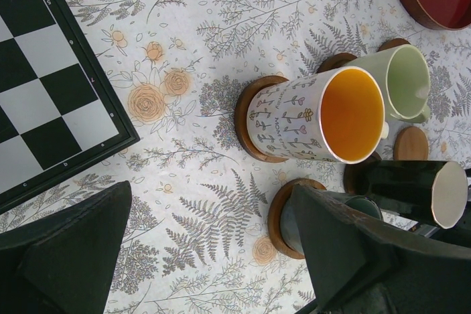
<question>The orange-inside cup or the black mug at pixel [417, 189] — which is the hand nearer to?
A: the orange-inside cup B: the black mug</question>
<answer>A</answer>
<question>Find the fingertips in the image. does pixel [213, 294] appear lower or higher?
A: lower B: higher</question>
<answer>A</answer>
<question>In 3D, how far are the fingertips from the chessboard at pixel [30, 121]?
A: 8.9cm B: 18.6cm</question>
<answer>B</answer>
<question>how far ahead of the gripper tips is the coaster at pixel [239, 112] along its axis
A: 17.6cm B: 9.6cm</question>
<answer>A</answer>
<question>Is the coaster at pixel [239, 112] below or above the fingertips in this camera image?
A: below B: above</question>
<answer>B</answer>
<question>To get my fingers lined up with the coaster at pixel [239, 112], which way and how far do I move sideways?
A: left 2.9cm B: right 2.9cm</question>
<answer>B</answer>
